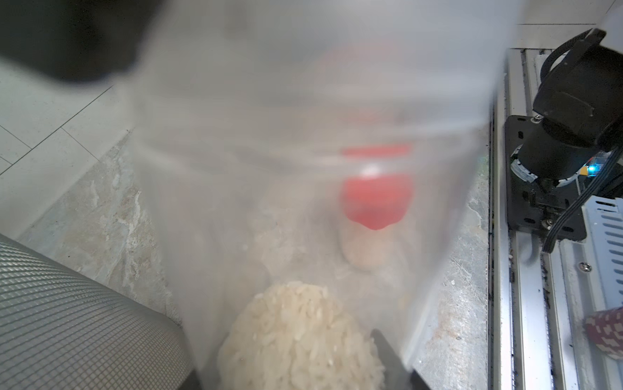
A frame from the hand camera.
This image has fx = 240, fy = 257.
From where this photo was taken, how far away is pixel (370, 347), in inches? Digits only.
3.0
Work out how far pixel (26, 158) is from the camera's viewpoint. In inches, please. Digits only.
16.4
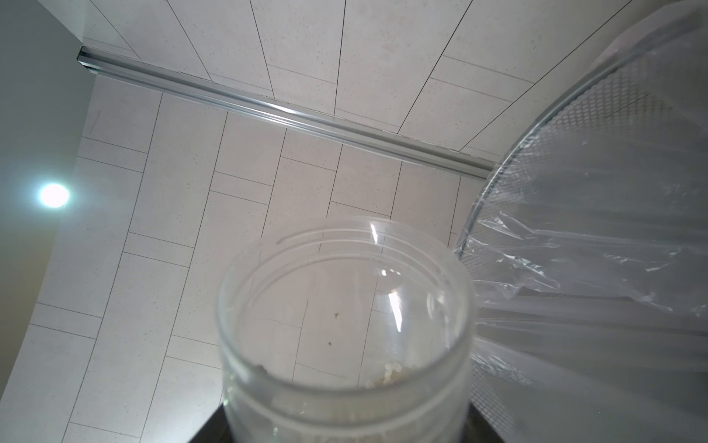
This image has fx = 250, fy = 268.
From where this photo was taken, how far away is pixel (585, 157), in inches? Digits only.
6.7
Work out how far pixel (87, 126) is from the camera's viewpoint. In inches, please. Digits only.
20.1
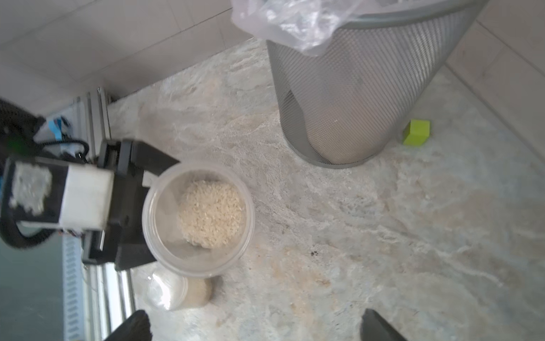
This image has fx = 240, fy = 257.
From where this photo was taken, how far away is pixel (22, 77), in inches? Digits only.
21.4
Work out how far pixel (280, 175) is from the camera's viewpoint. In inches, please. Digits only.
18.5
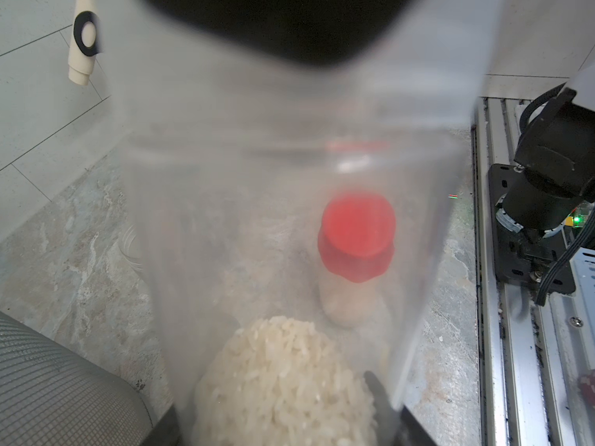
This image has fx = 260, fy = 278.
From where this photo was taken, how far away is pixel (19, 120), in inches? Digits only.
17.6
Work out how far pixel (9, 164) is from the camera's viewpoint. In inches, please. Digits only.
17.5
